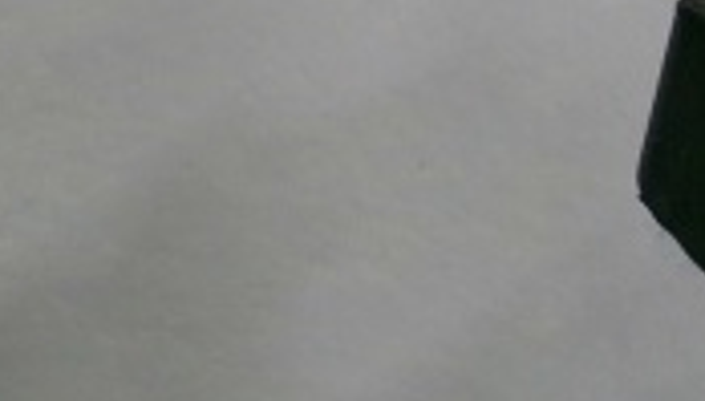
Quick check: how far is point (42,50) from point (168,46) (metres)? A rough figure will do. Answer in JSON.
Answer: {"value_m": 0.02}
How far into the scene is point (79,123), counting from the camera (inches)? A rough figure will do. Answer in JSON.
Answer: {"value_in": 5}
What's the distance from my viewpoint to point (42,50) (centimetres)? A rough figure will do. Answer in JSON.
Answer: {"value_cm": 14}
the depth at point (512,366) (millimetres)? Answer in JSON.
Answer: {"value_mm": 138}
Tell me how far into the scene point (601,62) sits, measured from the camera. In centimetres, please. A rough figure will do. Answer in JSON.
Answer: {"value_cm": 16}
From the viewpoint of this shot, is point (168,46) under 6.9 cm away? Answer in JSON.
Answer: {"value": false}
